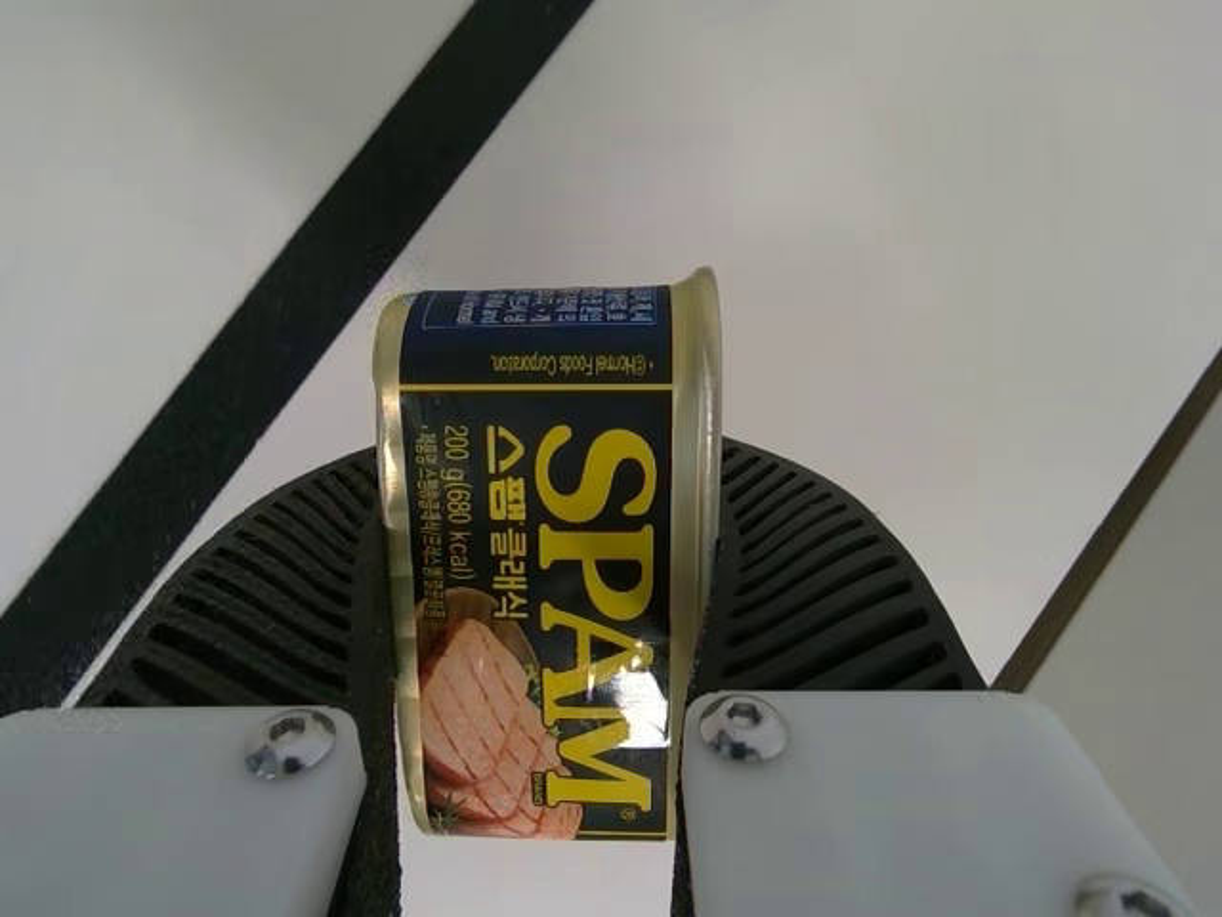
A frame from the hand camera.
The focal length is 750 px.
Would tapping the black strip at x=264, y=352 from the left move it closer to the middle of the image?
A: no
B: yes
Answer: B
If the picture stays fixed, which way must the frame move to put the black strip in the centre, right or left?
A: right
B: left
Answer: B
